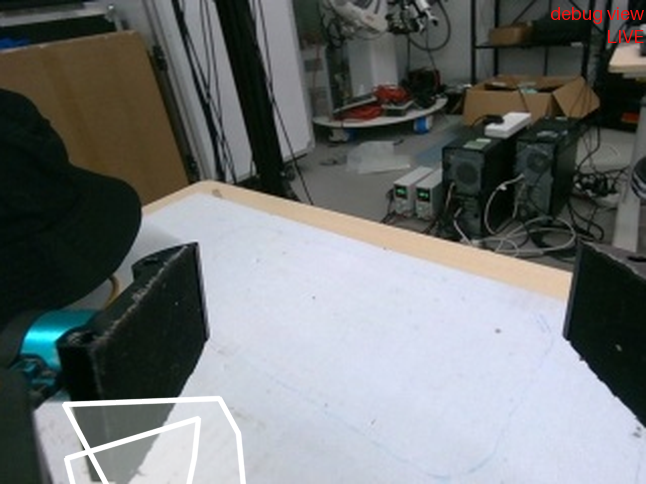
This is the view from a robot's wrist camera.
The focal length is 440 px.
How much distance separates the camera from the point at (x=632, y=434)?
About 0.25 m.
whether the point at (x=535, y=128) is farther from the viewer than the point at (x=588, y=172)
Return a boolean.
False
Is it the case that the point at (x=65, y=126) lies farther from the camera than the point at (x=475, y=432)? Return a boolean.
True
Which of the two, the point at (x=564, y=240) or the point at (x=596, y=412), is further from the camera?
The point at (x=564, y=240).
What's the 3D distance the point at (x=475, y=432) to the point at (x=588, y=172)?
About 2.20 m.
